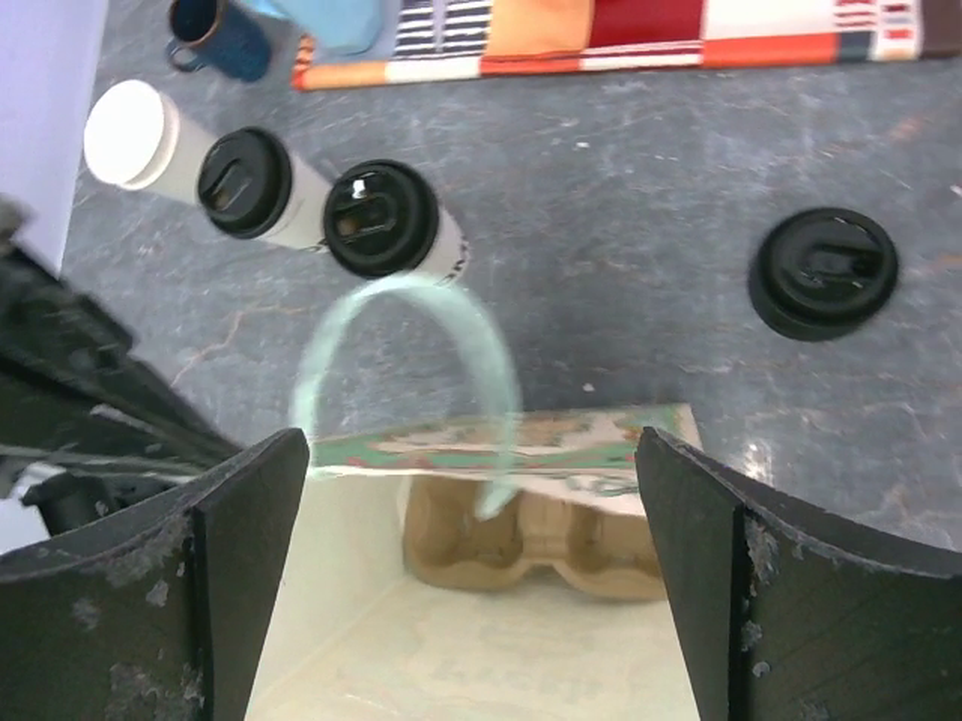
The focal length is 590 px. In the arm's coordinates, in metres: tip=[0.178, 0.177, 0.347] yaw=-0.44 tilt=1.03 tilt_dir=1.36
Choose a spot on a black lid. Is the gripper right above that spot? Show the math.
Black lid: pixel (822, 277)
Where the gripper would land: (628, 434)
Gap right in the picture ≈ 0.136 m
Gap up in the picture ≈ 0.103 m
Picture right, in the arm's axes = (cos(yaw), sin(yaw)) = (cos(-0.44), sin(-0.44)) = (0.905, -0.426)
Picture up, in the arm's axes = (-sin(yaw), cos(yaw)) = (0.426, 0.905)
Move = gap right * picture right + gap up * picture up = 0.136 * (0.905, -0.426) + 0.103 * (0.426, 0.905) = (0.167, 0.035) m
Goal = tip + move = (0.178, 0.177) + (0.167, 0.035) = (0.345, 0.212) m
Distance to move = sqrt(0.167^2 + 0.035^2) = 0.171 m
Lined up (within 0.02 m)? 0.171 >= 0.02, so no
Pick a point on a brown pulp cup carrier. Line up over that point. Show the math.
Brown pulp cup carrier: pixel (603, 552)
Where the gripper would land: (628, 434)
Gap right in the picture ≈ -0.014 m
Gap up in the picture ≈ -0.081 m
Picture right, in the arm's axes = (cos(yaw), sin(yaw)) = (cos(-0.44), sin(-0.44)) = (0.905, -0.426)
Picture up, in the arm's axes = (-sin(yaw), cos(yaw)) = (0.426, 0.905)
Move = gap right * picture right + gap up * picture up = -0.014 * (0.905, -0.426) + (-0.081) * (0.426, 0.905) = (-0.047, -0.067) m
Goal = tip + move = (0.178, 0.177) + (-0.047, -0.067) = (0.131, 0.110) m
Distance to move = sqrt((-0.047)^2 + (-0.067)^2) = 0.082 m
Already lined up (within 0.02 m)? 0.082 >= 0.02, so no
